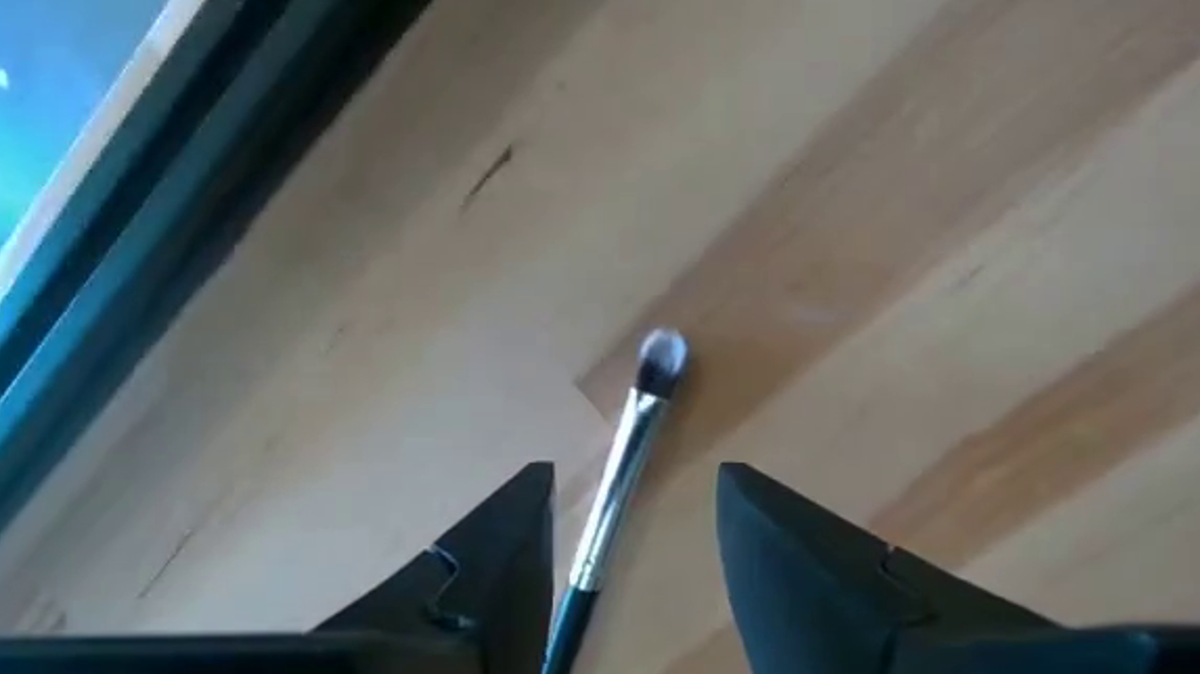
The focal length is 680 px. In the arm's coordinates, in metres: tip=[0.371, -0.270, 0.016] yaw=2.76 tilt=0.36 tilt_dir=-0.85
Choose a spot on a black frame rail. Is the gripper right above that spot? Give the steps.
Black frame rail: pixel (214, 183)
Spot straight below the gripper: (670, 456)
Gap right in the image ≈ -0.092 m
Gap up in the image ≈ 0.050 m
Image right, in the arm's axes = (cos(yaw), sin(yaw)) = (cos(2.76), sin(2.76)) = (-0.928, 0.372)
Image up, in the arm's axes = (-sin(yaw), cos(yaw)) = (-0.372, -0.928)
Move = gap right * image right + gap up * image up = -0.092 * (-0.928, 0.372) + 0.050 * (-0.372, -0.928) = (0.067, -0.081) m
New position = tip + move = (0.371, -0.270) + (0.067, -0.081) = (0.438, -0.351) m
Length of the move = sqrt(0.067^2 + (-0.081)^2) = 0.105 m
Lined up (within 0.02 m)? 0.105 >= 0.02, so no
